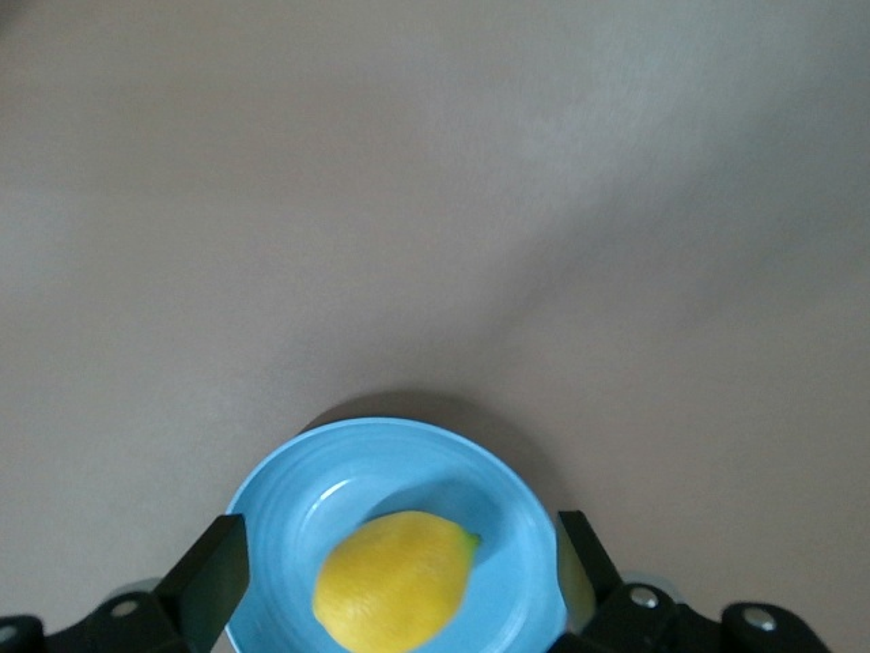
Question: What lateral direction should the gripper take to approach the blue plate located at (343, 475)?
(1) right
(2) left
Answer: 2

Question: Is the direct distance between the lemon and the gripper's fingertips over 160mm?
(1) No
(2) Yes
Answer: 1

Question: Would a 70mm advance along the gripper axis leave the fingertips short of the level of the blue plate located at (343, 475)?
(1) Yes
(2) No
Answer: 1

